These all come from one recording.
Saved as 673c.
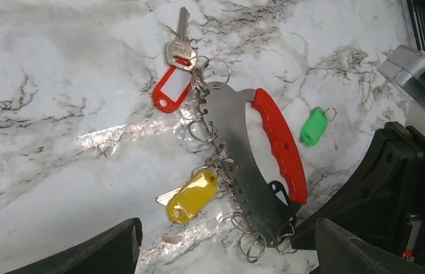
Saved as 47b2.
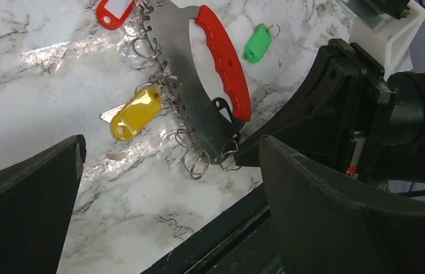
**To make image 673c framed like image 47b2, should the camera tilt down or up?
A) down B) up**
A) down

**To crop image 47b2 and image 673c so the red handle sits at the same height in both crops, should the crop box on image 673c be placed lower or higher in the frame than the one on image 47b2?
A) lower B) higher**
A) lower

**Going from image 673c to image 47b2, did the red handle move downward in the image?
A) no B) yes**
A) no

